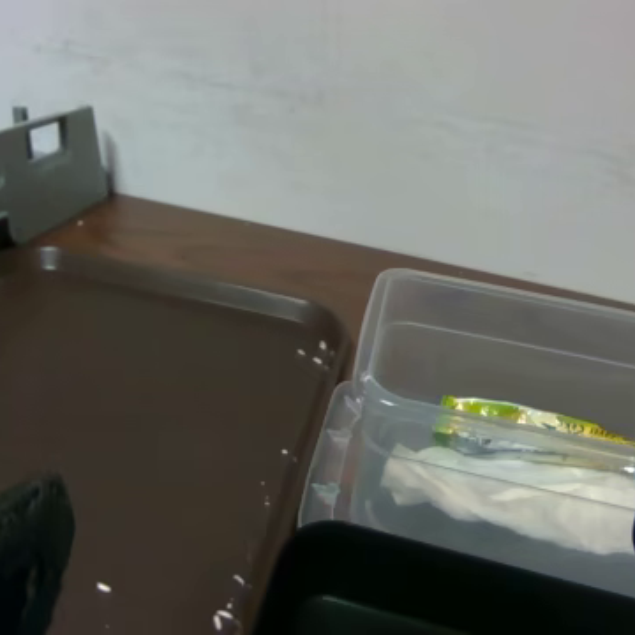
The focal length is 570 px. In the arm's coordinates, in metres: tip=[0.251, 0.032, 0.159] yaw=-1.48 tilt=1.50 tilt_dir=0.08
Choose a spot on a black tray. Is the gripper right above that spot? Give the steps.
Black tray: pixel (457, 582)
Spot straight below the gripper: below the image
Offset right in the image ~ 0.062 m
Offset up in the image ~ 0.094 m
Image right, in the arm's axes = (cos(yaw), sin(yaw)) = (cos(-1.48), sin(-1.48)) = (0.091, -0.996)
Image up, in the arm's axes = (-sin(yaw), cos(yaw)) = (0.996, 0.091)
Move = offset right * image right + offset up * image up = 0.062 * (0.091, -0.996) + 0.094 * (0.996, 0.091) = (0.099, -0.053) m
Target = tip + move = (0.251, 0.032) + (0.099, -0.053) = (0.350, -0.021) m
Distance to move = sqrt(0.099**2 + (-0.053)**2) = 0.112 m
Lined up (within 0.02 m)? 0.112 >= 0.02, so no
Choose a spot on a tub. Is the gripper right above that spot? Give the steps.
Tub: pixel (581, 355)
Spot straight below the gripper: below the image
Offset right in the image ~ 0.155 m
Offset up in the image ~ 0.231 m
Image right, in the arm's axes = (cos(yaw), sin(yaw)) = (cos(-1.48), sin(-1.48)) = (0.091, -0.996)
Image up, in the arm's axes = (-sin(yaw), cos(yaw)) = (0.996, 0.091)
Move = offset right * image right + offset up * image up = 0.155 * (0.091, -0.996) + 0.231 * (0.996, 0.091) = (0.244, -0.133) m
Target = tip + move = (0.251, 0.032) + (0.244, -0.133) = (0.495, -0.101) m
Distance to move = sqrt(0.244**2 + (-0.133)**2) = 0.278 m
Lined up (within 0.02 m)? 0.278 >= 0.02, so no
